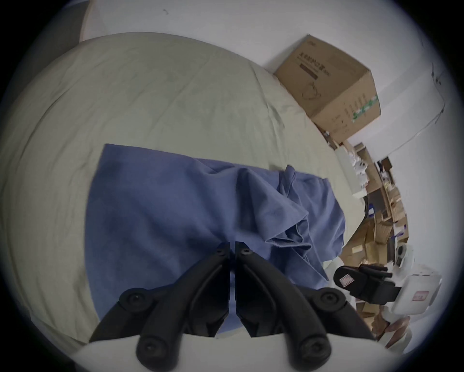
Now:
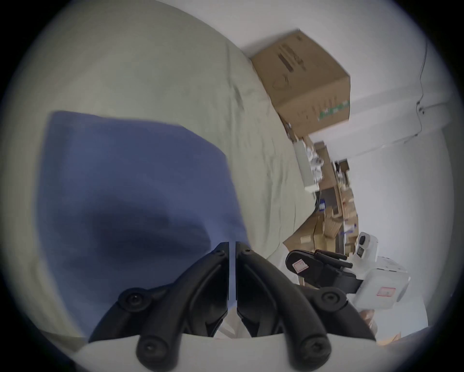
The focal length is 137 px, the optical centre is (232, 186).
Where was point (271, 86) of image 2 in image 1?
[302, 97]
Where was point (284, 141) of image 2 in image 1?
[326, 150]
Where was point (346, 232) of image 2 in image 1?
[396, 235]
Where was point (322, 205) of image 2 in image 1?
[371, 210]
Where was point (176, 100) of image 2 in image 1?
[225, 128]
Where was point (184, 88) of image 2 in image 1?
[228, 116]
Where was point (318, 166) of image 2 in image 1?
[362, 169]
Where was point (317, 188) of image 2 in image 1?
[365, 193]
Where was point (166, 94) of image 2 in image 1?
[214, 123]
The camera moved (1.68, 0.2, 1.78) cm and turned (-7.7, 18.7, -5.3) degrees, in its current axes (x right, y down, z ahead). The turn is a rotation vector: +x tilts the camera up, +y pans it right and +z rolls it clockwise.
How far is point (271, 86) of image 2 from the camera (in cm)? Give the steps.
Same point in image 1: (302, 97)
Lens distortion: too large to triangulate
Depth ~ 67.2 cm
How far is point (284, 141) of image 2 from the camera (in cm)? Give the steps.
Same point in image 1: (326, 150)
Lens distortion: too large to triangulate
Depth ~ 59.1 cm
